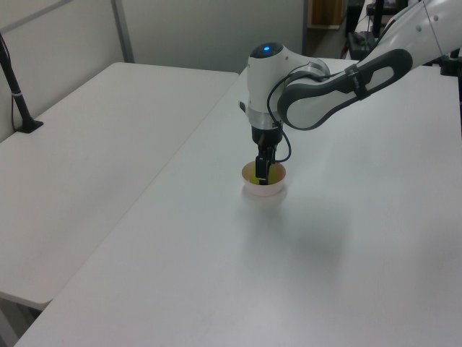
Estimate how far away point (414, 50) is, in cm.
78.3
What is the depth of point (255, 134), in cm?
102.6
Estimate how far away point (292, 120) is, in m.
0.859
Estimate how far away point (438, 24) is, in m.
0.762
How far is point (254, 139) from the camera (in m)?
1.040
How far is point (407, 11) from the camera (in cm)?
79.9
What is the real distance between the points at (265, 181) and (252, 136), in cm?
11.9
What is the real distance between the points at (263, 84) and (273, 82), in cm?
2.1
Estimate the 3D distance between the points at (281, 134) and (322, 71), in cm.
18.9
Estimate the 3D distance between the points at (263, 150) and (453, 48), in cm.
44.3
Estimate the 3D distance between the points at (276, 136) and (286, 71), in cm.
16.7
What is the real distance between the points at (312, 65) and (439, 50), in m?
0.234
